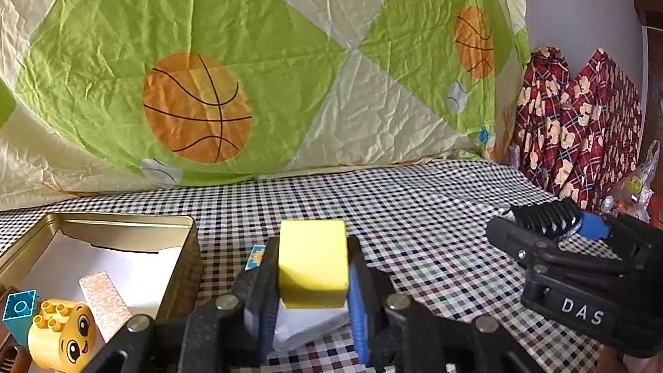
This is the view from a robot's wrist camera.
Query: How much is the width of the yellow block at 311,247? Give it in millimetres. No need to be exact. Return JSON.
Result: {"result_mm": 24}
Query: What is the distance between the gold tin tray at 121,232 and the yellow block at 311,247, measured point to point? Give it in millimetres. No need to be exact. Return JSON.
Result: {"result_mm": 255}
